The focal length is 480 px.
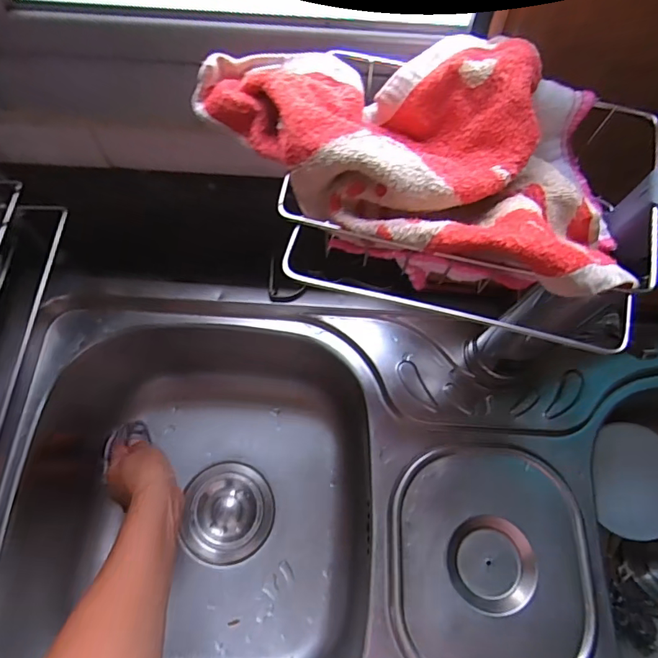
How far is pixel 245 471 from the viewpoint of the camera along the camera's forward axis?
59.7 cm

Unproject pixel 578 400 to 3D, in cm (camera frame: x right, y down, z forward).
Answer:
(23.5, 6.7, 45.6)

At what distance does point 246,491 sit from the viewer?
58.7 cm

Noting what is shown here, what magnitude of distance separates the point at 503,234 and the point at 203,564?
0.516m

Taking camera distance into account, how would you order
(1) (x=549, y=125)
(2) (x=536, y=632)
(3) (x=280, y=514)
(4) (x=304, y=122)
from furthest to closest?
(3) (x=280, y=514) → (2) (x=536, y=632) → (1) (x=549, y=125) → (4) (x=304, y=122)

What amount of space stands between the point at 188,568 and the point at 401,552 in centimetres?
27.6

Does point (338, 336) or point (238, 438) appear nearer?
point (338, 336)

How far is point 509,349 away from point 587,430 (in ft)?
0.374

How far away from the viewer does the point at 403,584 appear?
0.400 m

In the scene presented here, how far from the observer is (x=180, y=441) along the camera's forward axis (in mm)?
601

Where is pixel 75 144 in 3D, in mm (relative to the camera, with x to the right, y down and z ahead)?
(-208, -151, 398)

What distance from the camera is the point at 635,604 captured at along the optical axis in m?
0.507

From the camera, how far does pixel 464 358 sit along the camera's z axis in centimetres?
46.7

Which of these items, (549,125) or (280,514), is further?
(280,514)

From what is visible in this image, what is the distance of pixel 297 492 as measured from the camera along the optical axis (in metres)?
0.584

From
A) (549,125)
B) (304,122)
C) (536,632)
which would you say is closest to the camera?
(304,122)

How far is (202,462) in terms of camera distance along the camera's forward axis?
0.598 meters

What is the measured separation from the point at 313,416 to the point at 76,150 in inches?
14.85

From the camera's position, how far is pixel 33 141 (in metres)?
0.396

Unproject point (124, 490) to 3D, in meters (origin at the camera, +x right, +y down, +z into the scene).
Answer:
(-0.194, 0.153, 0.460)

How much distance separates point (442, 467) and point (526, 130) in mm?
306

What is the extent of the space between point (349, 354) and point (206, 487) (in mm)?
263

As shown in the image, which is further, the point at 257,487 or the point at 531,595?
the point at 257,487
